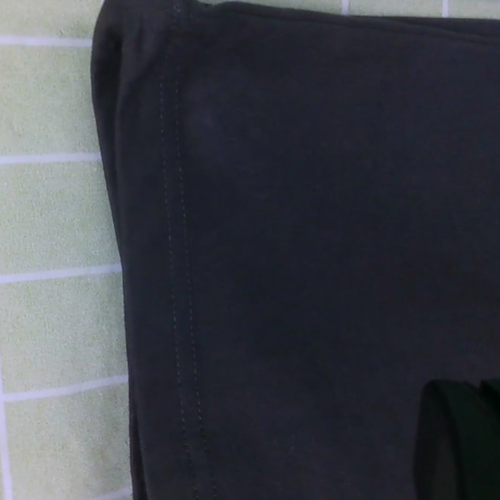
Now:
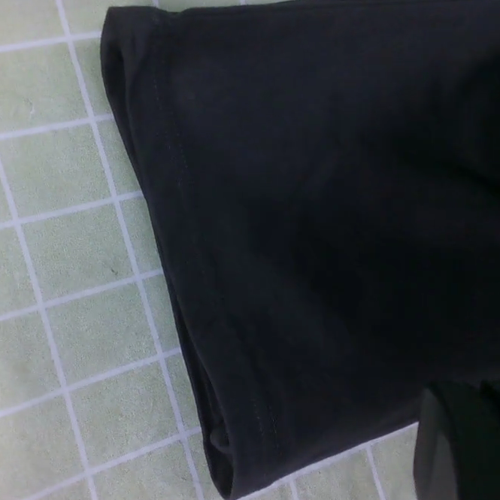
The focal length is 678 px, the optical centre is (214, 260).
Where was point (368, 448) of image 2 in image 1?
out of view
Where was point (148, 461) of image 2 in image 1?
out of view
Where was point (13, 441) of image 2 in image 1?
out of view
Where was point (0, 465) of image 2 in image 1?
out of view
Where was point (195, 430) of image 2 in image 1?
out of view
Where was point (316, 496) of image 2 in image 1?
out of view
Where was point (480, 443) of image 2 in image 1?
on the gripper
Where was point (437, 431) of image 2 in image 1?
on the gripper
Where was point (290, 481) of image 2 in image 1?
out of view
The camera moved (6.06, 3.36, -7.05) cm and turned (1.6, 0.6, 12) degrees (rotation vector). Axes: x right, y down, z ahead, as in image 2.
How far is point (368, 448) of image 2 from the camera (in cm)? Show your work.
In image 1: out of view, so can't triangulate
Estimated depth ~ 36.8 cm
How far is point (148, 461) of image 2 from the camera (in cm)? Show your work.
In image 1: out of view, so can't triangulate
Estimated depth ~ 32.7 cm
